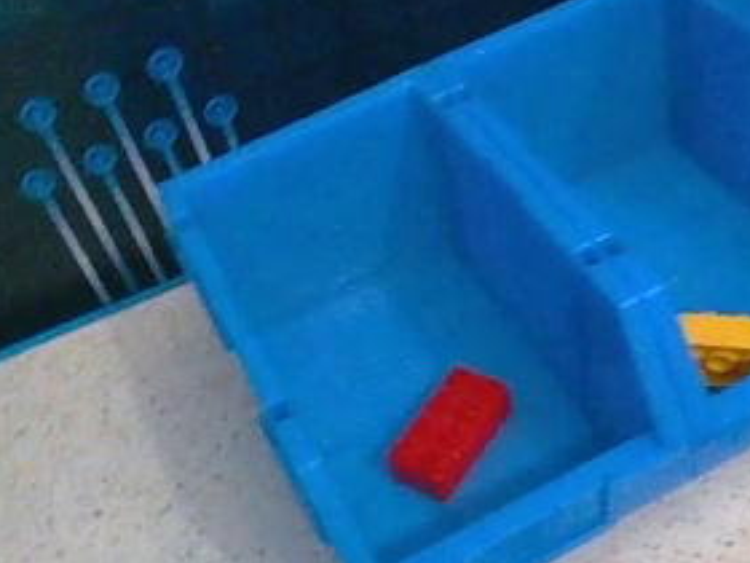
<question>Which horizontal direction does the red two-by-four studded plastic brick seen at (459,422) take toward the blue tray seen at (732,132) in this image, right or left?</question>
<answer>Right</answer>
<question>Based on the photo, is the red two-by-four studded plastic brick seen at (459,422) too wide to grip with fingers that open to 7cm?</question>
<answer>Nope</answer>
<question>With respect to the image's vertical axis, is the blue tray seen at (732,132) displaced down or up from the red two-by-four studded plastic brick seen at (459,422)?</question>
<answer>Up</answer>
